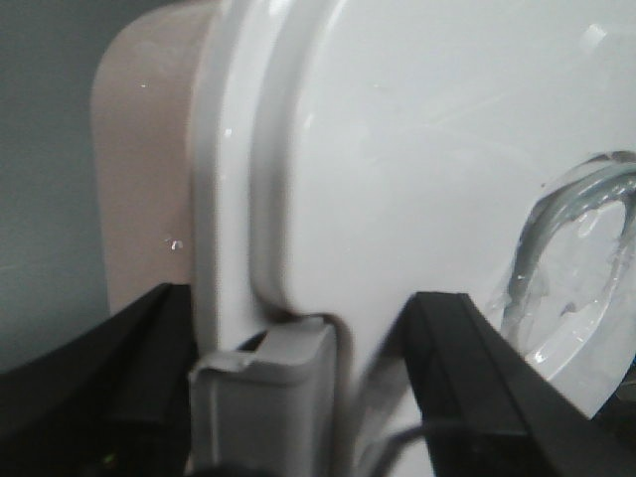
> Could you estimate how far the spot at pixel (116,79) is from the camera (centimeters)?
10.7 cm
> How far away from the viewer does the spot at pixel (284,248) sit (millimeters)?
85 mm
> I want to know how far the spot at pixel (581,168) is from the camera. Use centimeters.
14.2 cm
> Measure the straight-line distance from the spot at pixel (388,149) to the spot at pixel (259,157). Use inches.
1.0 in
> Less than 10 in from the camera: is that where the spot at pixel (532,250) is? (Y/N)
Y
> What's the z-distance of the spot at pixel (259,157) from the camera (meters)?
0.082 m
